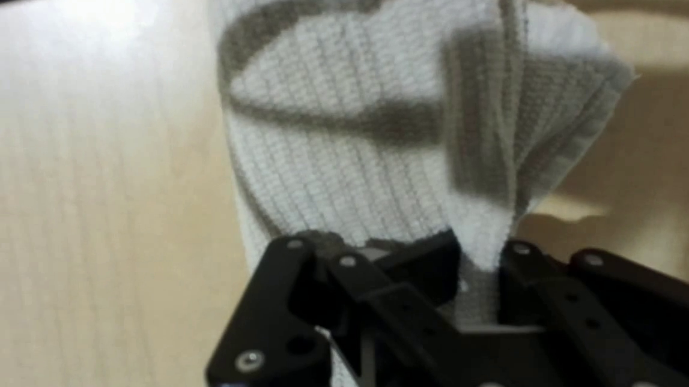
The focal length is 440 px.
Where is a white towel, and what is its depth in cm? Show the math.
Location: (423, 87)
Edge pixels: (230, 149), (585, 149)
Apparent span = 585 − 230 = 355 px
True span ≈ 12.0 cm
Distance from the camera = focal length × true span / apparent span = 440 × 12.0 / 355 = 14.9 cm
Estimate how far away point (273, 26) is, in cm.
14.2
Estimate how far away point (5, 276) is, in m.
0.171
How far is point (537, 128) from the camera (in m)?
0.139
